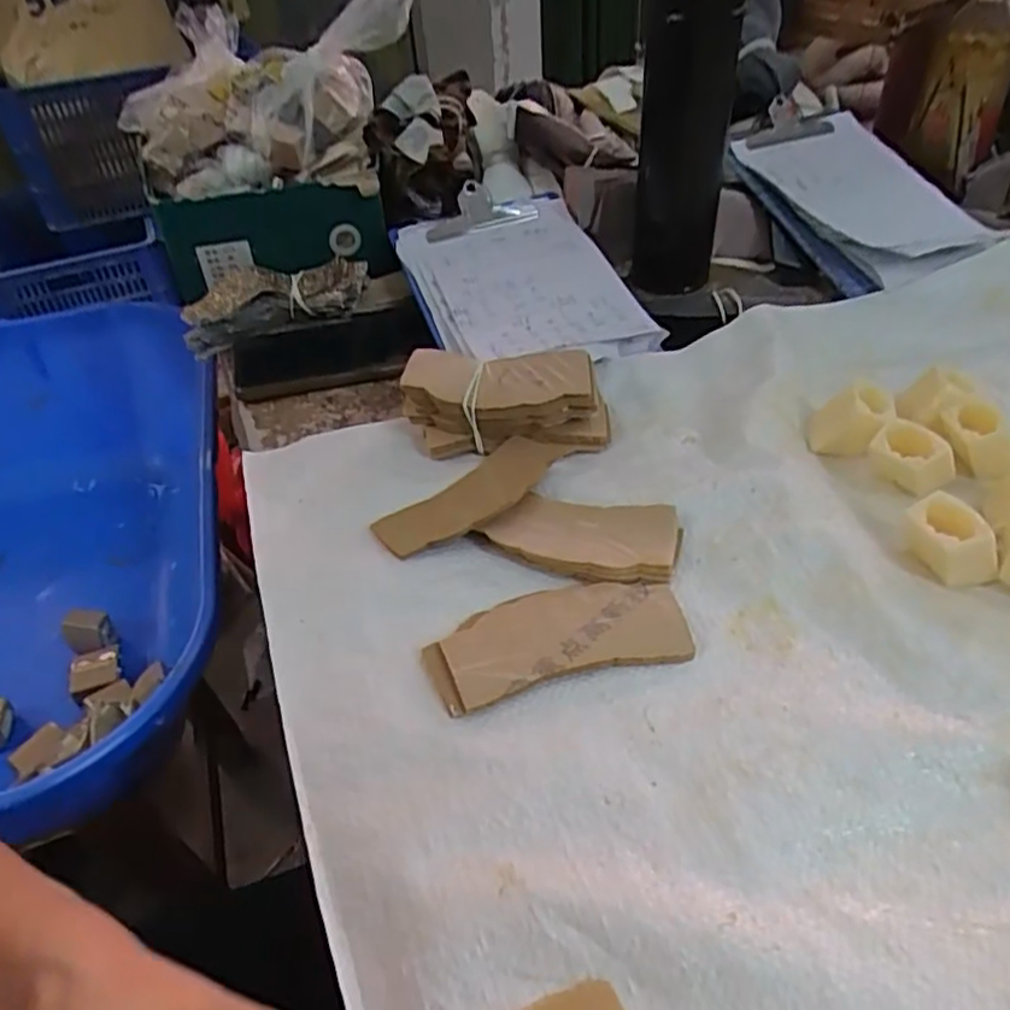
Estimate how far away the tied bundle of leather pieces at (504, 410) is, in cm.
47.2
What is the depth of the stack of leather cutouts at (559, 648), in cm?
35.3
